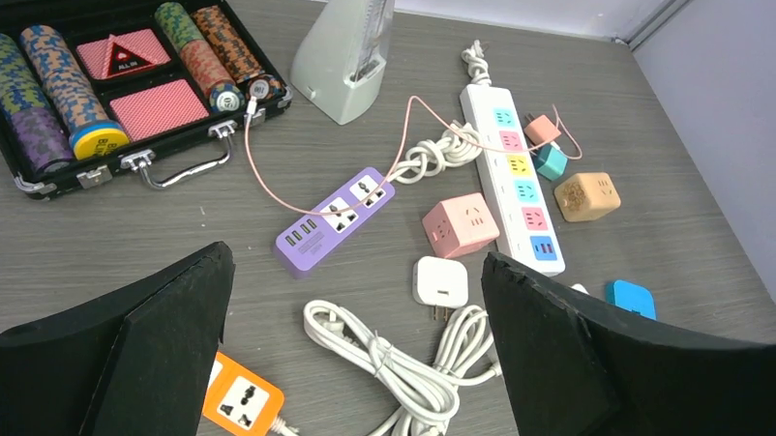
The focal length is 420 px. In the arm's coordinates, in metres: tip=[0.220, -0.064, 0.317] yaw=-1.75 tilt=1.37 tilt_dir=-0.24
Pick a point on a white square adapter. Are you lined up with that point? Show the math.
White square adapter: at (441, 274)
Spot straight below the gripper: (272, 364)
Gap right in the picture ≈ 0.186 m
Gap up in the picture ≈ 0.106 m
Picture right, in the arm's axes = (cos(yaw), sin(yaw)) = (cos(-1.75), sin(-1.75)) = (-0.178, -0.984)
Picture up, in the arm's axes = (-sin(yaw), cos(yaw)) = (0.984, -0.178)
Move = gap right × picture right + gap up × picture up = 0.186 × (-0.178, -0.984) + 0.106 × (0.984, -0.178) = (0.071, -0.202) m
Goal = tip + move = (0.220, -0.064) + (0.071, -0.202) = (0.291, -0.266) m
Length of the move = √(0.071² + (-0.202)²) = 0.214 m
Lined up (within 0.02 m)? 0.214 ≥ 0.02, so no
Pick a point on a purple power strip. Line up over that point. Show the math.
Purple power strip: at (315, 235)
Spot straight below the gripper: (272, 364)
Gap right in the picture ≈ 0.031 m
Gap up in the picture ≈ 0.131 m
Picture right, in the arm's axes = (cos(yaw), sin(yaw)) = (cos(-1.75), sin(-1.75)) = (-0.178, -0.984)
Picture up, in the arm's axes = (-sin(yaw), cos(yaw)) = (0.984, -0.178)
Move = gap right × picture right + gap up × picture up = 0.031 × (-0.178, -0.984) + 0.131 × (0.984, -0.178) = (0.123, -0.054) m
Goal = tip + move = (0.220, -0.064) + (0.123, -0.054) = (0.343, -0.118) m
Length of the move = √(0.123² + (-0.054)²) = 0.134 m
Lined up to begin with (within 0.02 m)? 0.134 ≥ 0.02, so no
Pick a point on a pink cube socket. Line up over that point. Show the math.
Pink cube socket: at (458, 223)
Spot straight below the gripper: (272, 364)
Gap right in the picture ≈ 0.190 m
Gap up in the picture ≈ 0.152 m
Picture right, in the arm's axes = (cos(yaw), sin(yaw)) = (cos(-1.75), sin(-1.75)) = (-0.178, -0.984)
Picture up, in the arm's axes = (-sin(yaw), cos(yaw)) = (0.984, -0.178)
Move = gap right × picture right + gap up × picture up = 0.190 × (-0.178, -0.984) + 0.152 × (0.984, -0.178) = (0.116, -0.214) m
Goal = tip + move = (0.220, -0.064) + (0.116, -0.214) = (0.336, -0.278) m
Length of the move = √(0.116² + (-0.214)²) = 0.243 m
Lined up to begin with (within 0.02 m)? 0.243 ≥ 0.02, so no
